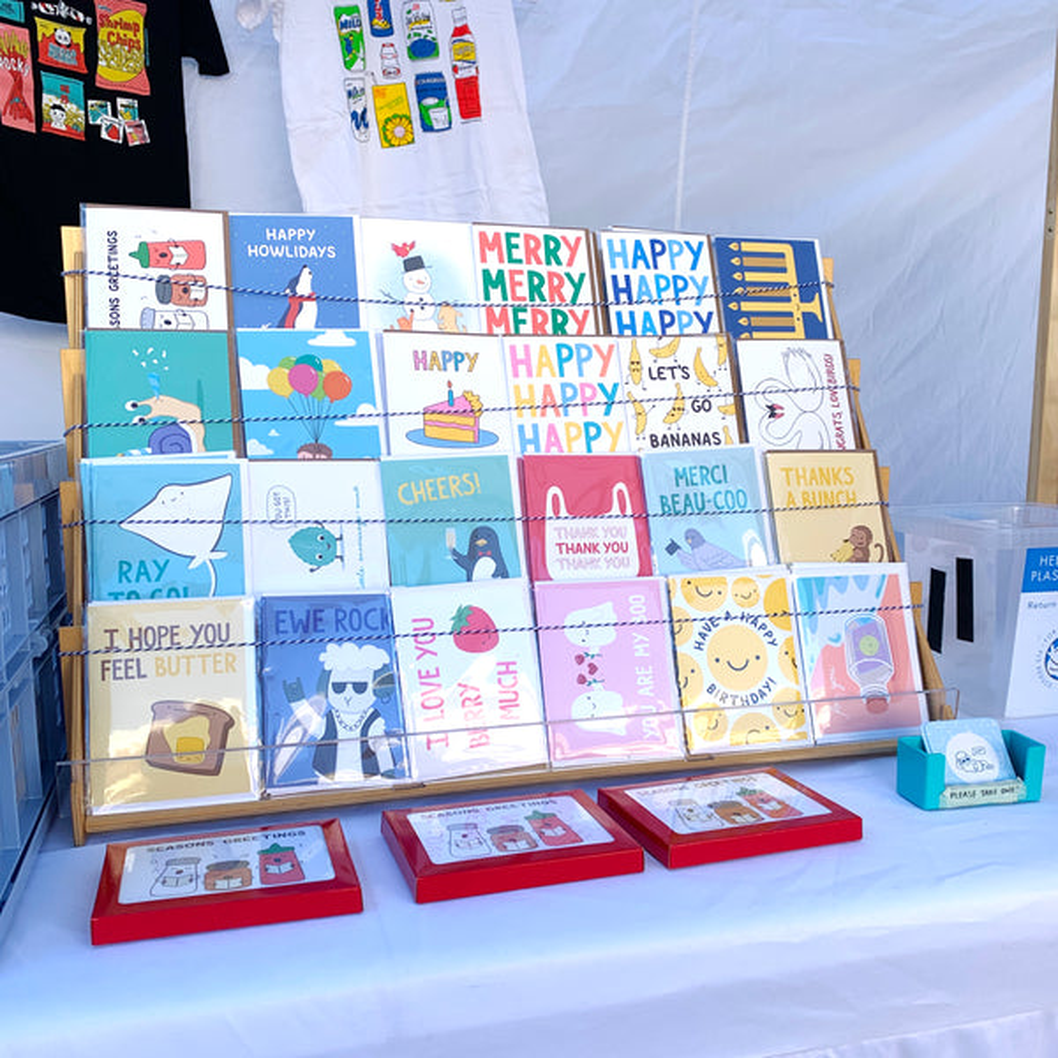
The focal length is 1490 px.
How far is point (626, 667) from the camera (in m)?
1.09
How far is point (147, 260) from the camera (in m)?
1.12
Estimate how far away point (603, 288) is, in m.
1.23
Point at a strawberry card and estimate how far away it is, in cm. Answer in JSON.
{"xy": [469, 678], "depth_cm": 106.8}
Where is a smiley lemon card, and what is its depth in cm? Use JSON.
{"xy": [737, 660], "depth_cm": 111.5}
